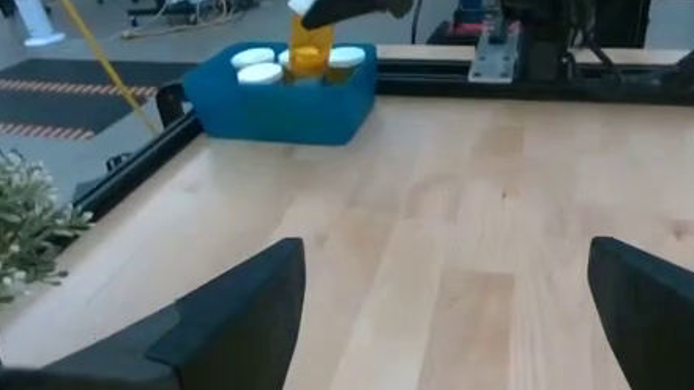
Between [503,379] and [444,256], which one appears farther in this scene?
[444,256]

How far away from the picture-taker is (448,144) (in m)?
0.494

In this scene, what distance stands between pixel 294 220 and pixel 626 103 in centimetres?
37.6

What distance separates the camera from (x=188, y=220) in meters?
0.444

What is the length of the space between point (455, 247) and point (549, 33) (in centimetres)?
30.0

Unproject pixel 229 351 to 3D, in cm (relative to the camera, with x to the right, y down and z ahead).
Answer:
(-1.6, 2.2, 7.5)

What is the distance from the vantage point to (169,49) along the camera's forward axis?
359.3cm

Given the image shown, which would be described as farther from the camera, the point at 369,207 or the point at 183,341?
the point at 369,207

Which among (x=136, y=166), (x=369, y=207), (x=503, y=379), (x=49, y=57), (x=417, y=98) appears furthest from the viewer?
(x=49, y=57)

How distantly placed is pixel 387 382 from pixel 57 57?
4.131 metres

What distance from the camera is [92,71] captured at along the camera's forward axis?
3.405 metres

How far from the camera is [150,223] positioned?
0.446 m

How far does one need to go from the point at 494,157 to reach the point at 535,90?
0.135m

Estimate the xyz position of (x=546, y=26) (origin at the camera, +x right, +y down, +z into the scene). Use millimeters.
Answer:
(216, -183, 525)

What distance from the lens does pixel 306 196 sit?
451 mm

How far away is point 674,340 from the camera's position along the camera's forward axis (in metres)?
0.074

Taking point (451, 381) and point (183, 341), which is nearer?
point (183, 341)

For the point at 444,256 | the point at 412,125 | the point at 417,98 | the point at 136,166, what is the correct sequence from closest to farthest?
the point at 444,256 → the point at 136,166 → the point at 412,125 → the point at 417,98

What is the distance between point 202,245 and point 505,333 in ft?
0.782

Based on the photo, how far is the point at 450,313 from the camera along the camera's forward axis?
1.049ft

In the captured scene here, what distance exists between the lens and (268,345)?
0.089 metres

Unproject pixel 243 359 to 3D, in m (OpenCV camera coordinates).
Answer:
(-0.015, 0.025, 0.080)

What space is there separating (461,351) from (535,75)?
37.1 cm
